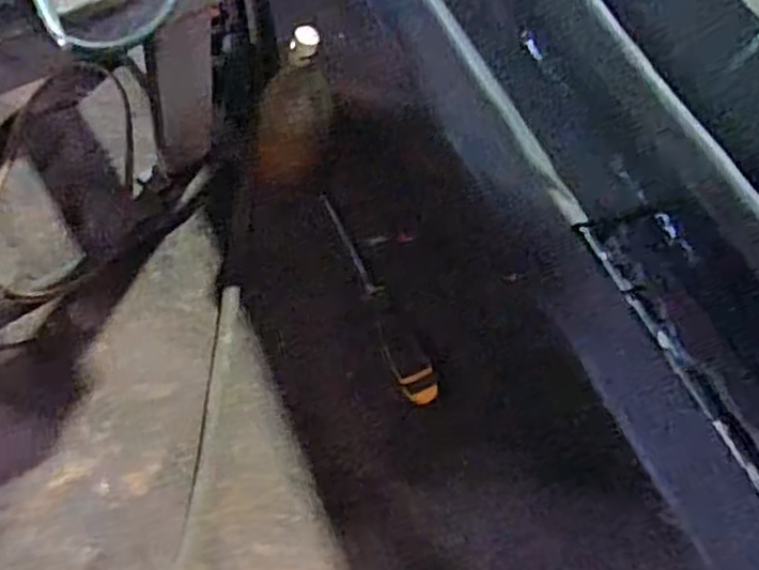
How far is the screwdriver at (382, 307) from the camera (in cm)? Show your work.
Edge pixels: (324, 193), (429, 404)
Real span across the line of sight ≈ 21.4 cm
Apparent span = √((429 - 324)² + (404 - 193)²) = 236 px
Focal length ≈ 770 px
Distance from the camera = focal length × real span / apparent span = 770 × 21.4 / 236 = 69.8 cm
